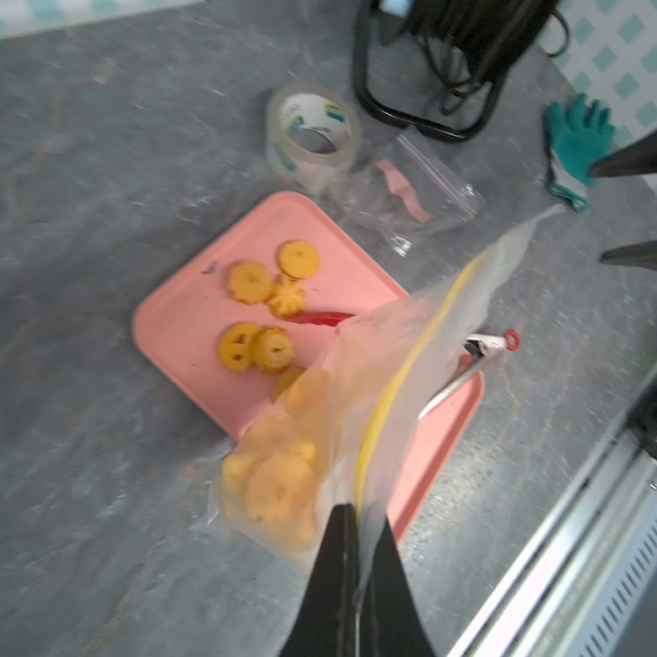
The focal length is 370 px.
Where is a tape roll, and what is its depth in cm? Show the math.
Position in the image: (310, 117)
Opposite edges: (286, 180), (332, 92)
Size in the image = √((332 - 286)² + (180 - 92)²) = 99 px
True size ≈ 10.7 cm
Depth = focal length × true size / size in the image = 370 × 10.7 / 99 = 40.0 cm
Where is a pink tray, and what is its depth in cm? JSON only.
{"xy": [182, 318], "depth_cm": 34.0}
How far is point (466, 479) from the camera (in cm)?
38.0
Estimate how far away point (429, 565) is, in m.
0.345
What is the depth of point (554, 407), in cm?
43.9
